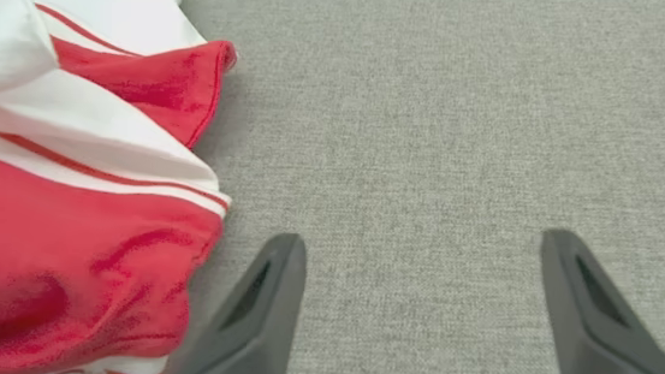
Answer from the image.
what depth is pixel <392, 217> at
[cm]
Approx. 19.3 centimeters.
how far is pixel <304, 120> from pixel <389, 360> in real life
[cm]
Approx. 10.9 centimeters.
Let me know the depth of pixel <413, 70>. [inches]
Approx. 10.1 inches.
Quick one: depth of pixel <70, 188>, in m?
Approx. 0.168 meters.
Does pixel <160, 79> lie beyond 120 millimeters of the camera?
Yes.
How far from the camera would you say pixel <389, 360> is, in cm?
Approx. 15.6 centimeters.
